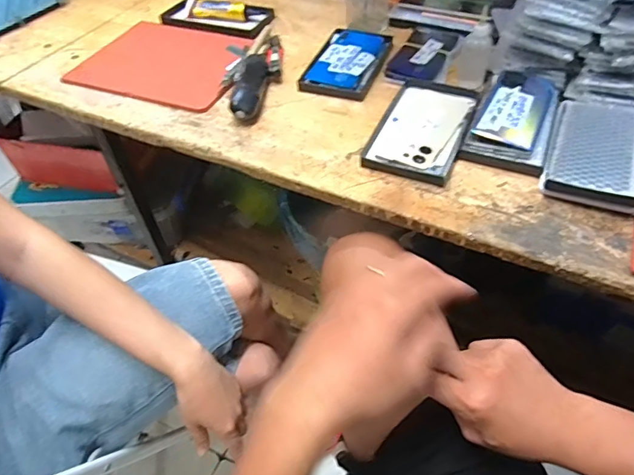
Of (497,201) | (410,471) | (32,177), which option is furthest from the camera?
(32,177)

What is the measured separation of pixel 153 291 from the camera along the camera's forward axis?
0.56m

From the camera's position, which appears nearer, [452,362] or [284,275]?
[452,362]

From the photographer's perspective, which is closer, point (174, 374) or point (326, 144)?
point (174, 374)

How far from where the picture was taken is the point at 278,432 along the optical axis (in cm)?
29.2

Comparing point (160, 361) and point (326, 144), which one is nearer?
point (160, 361)

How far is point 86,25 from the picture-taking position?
81.3 cm

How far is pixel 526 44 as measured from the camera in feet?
1.99

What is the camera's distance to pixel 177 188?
1.12 meters

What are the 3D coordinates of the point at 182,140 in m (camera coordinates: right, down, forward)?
(-0.171, -0.123, 0.604)

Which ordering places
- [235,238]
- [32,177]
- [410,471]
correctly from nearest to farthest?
[410,471] → [32,177] → [235,238]

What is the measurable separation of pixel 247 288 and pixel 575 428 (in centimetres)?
38.8

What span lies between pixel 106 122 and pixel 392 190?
1.294 feet

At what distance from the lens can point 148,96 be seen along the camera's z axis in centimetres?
66.5

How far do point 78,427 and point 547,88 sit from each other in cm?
70.2

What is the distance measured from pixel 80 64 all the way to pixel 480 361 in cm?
70.1

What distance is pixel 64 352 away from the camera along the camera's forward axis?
0.55 m

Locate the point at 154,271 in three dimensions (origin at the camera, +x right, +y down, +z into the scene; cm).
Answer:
(-20.5, 4.4, 60.0)

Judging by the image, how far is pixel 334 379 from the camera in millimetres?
297

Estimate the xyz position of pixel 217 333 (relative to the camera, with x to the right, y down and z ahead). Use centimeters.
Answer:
(-12.2, 11.8, 58.1)

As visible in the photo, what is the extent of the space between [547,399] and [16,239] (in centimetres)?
53.4

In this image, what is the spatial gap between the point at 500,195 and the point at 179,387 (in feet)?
1.37

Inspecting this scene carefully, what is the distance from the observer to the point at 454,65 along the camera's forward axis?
67.0 centimetres
